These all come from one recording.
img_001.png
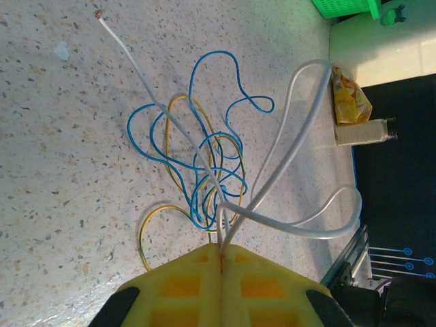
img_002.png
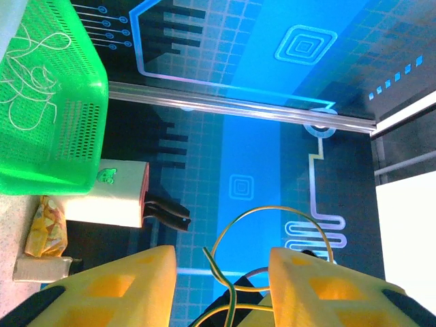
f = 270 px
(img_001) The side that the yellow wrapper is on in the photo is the right.
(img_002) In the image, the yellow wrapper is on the left.
